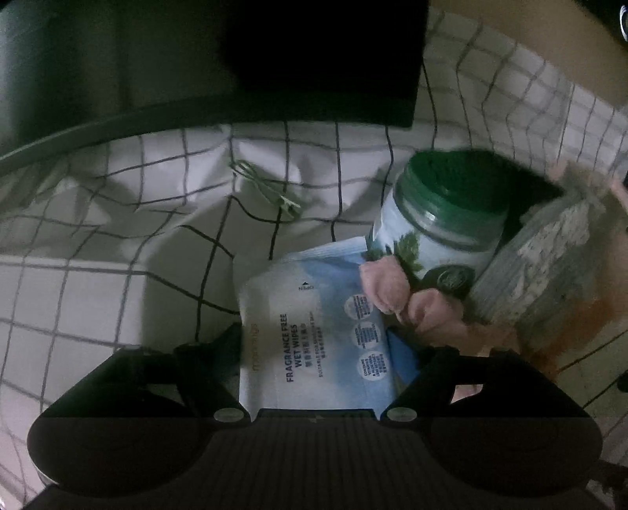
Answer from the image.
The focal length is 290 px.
Prompt: closer to camera: the surface at (227, 303) or the surface at (508, 84)?
Response: surface at (227, 303)

Prompt: closer to camera: the surface at (194, 92) or the surface at (302, 142)?
Response: surface at (194, 92)

Prompt: closer to camera: the surface at (382, 295) or the surface at (373, 165)?
Response: surface at (382, 295)

Prompt: What's the camera depth reading for the surface at (538, 96) (cm)? Number only.
Response: 23.8

